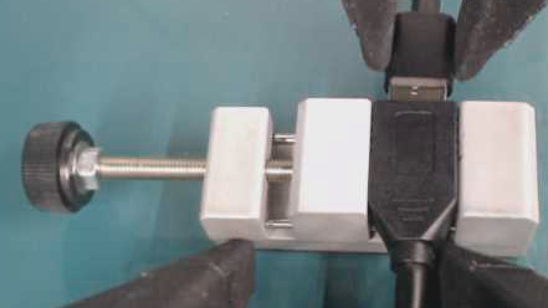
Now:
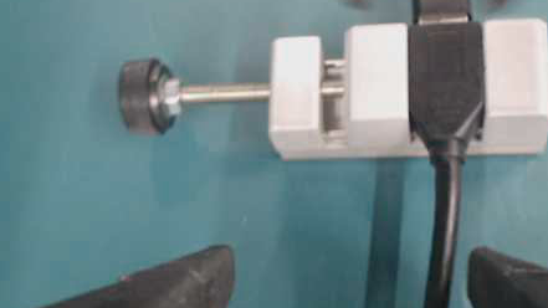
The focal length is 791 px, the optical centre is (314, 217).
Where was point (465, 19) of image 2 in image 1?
moved
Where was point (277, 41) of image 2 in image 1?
moved
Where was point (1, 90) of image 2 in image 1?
out of view
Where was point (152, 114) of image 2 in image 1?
moved
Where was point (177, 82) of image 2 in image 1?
moved
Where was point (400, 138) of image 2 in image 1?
moved
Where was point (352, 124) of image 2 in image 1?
moved
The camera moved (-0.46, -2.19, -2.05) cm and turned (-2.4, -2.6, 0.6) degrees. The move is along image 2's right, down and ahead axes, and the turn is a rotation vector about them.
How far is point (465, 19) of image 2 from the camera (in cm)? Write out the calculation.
Match in image 1: it moved, so can't triangulate
Depth ~ 17.9 cm
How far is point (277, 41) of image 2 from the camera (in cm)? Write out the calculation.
Match in image 1: it moved, so can't triangulate
Depth ~ 19.0 cm
